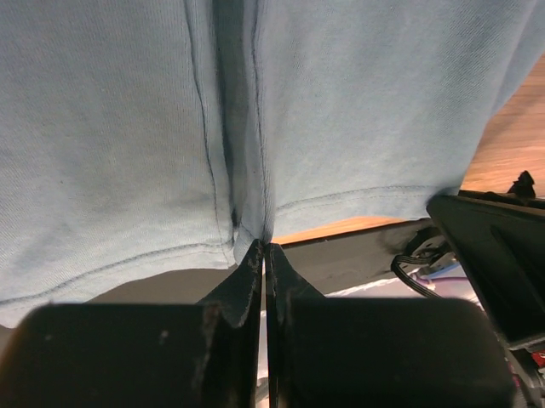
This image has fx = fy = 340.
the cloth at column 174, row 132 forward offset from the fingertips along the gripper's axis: 7 millimetres.
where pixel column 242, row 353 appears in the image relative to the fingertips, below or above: Below.
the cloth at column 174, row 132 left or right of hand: Left.
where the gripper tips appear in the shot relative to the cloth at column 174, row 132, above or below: Below.
